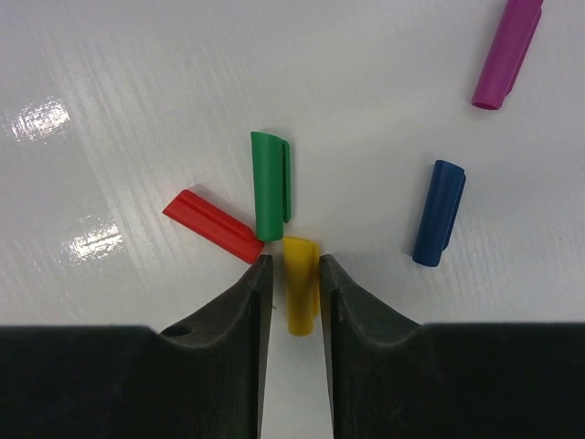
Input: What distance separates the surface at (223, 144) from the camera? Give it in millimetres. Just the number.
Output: 142
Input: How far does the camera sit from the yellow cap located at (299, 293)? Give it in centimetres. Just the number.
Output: 14.8
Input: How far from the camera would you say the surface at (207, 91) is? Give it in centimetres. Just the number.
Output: 13.8
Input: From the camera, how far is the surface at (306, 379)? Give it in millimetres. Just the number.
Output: 161
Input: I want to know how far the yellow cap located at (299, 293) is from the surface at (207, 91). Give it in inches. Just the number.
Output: 3.5
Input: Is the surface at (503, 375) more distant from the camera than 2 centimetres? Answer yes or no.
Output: yes
